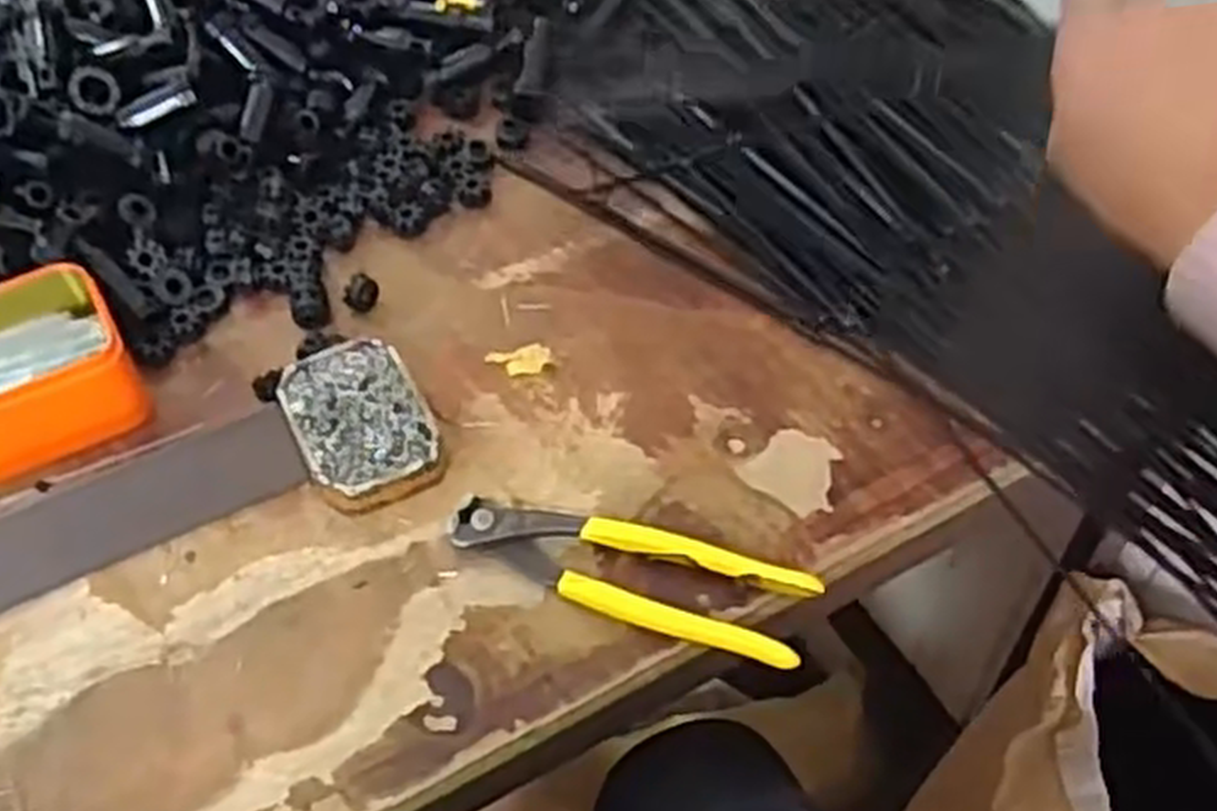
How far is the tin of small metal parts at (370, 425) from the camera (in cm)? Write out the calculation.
Edges: (329, 346), (394, 501)
Actual span across the line of sight ≈ 8.0 cm
Span in pixels = √((394 − 329)² + (501 − 346)²) = 168 px
Focal length ≈ 1160 px
Distance = focal length × actual span / span in pixels = 1160 × 8.0 / 168 = 55.2 cm
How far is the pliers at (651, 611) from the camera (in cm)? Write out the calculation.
Edges: (468, 500), (815, 599)
Actual span across the line of sight ≈ 16.2 cm
Span in pixels = √((815 − 468)² + (599 − 500)²) = 361 px
Distance = focal length × actual span / span in pixels = 1160 × 16.2 / 361 = 52.1 cm
